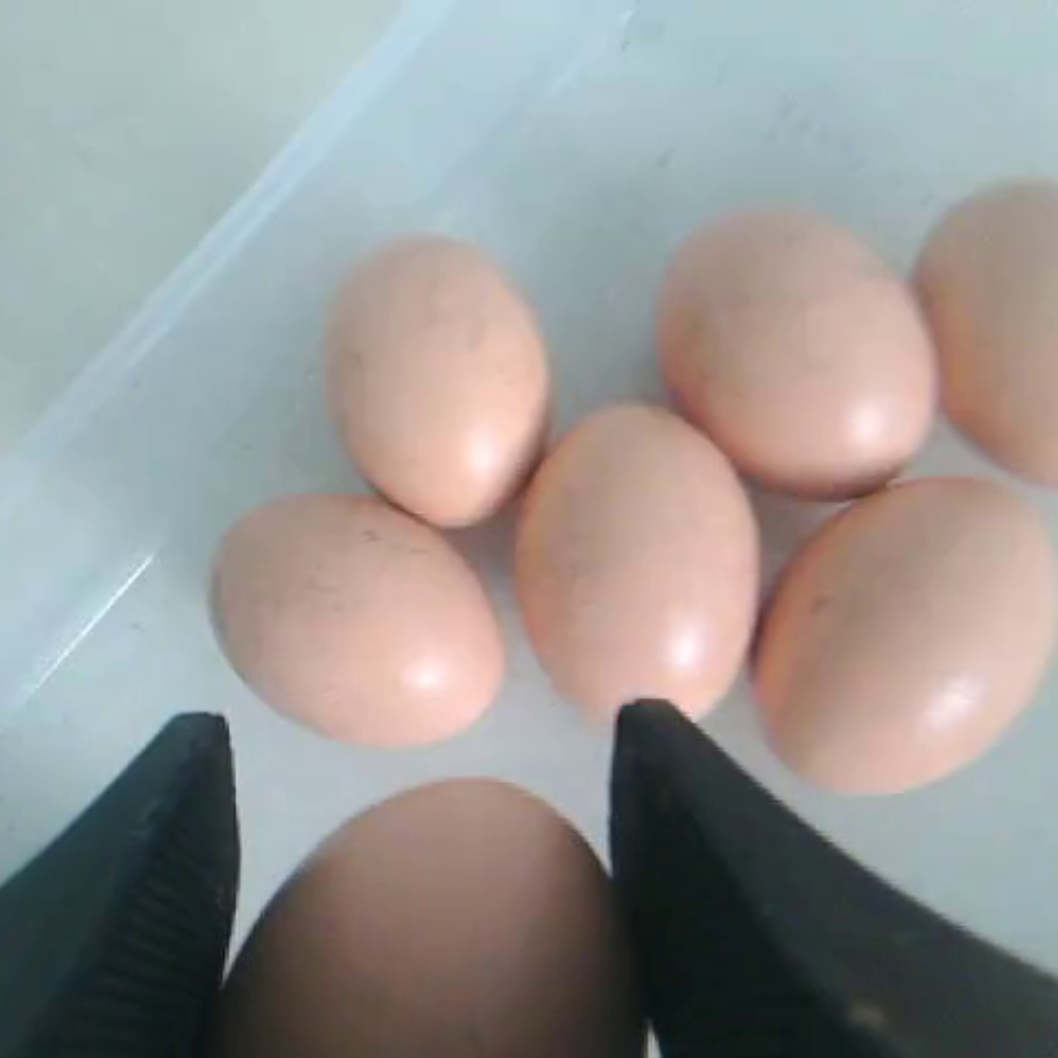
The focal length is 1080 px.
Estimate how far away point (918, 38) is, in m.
0.24
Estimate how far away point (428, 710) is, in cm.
18.5
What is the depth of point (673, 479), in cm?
18.1
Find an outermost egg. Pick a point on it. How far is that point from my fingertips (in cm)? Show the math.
Where the fingertips would meet: pixel (419, 791), depth ~ 12.0 cm
Outermost egg: pixel (1028, 331), depth ~ 18.1 cm
Forward = object depth - fingertip depth = 18.1 - 12.0 = 6.1 cm
Right of the fingertips ~ 10.1 cm
Down from the fingertips ~ -5.9 cm
Distance = sqrt(forward**2 + right**2 + down**2) = sqrt(6.1**2 + 10.1**2 + (-5.9)**2) = 13.2 cm
